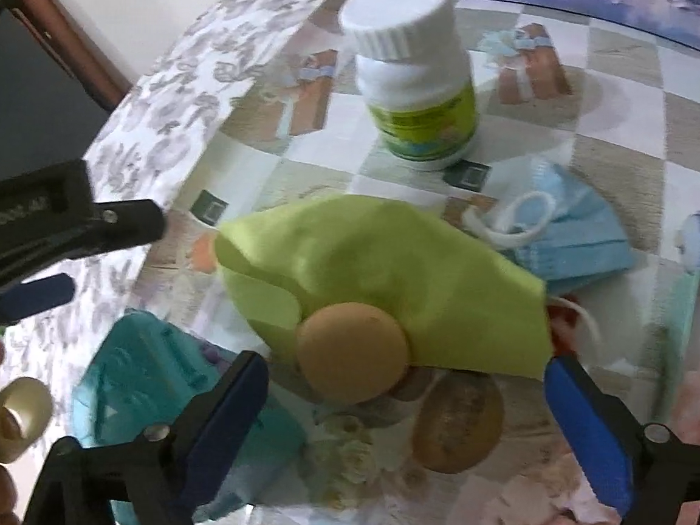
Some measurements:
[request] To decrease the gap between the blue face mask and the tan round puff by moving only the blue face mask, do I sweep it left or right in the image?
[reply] Left
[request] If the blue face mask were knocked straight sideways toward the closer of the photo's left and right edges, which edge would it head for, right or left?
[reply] Right
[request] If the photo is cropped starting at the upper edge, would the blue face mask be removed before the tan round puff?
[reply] Yes
